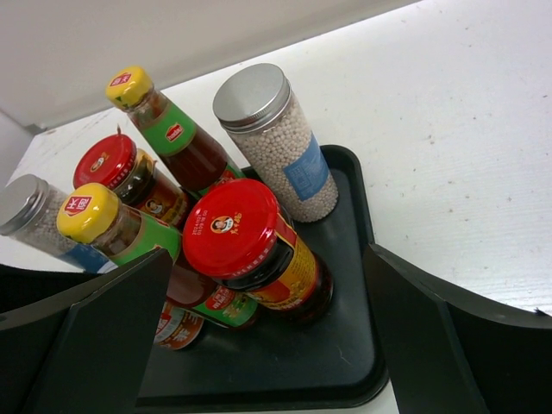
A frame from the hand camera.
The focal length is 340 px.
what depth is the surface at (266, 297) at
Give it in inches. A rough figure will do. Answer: 9in
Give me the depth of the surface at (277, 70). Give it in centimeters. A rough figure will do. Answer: 24cm
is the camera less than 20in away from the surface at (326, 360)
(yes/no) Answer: yes
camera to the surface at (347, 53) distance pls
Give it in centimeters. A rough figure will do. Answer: 46cm
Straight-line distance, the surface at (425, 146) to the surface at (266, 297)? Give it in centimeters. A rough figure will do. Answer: 22cm
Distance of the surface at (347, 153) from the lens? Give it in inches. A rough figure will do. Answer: 13in
